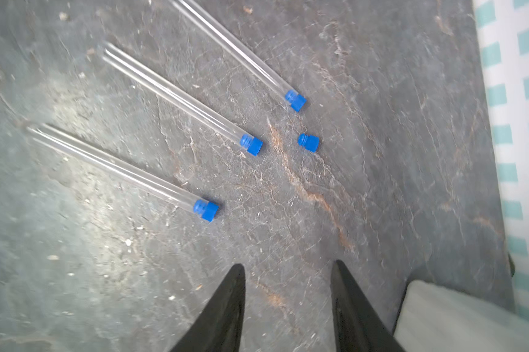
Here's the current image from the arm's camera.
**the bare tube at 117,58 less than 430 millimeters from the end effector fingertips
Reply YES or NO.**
YES

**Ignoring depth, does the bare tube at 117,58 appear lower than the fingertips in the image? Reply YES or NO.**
NO

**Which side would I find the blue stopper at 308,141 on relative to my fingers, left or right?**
Right

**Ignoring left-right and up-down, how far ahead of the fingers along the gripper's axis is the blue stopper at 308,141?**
14.9 centimeters

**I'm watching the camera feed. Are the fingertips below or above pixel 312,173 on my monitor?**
Below

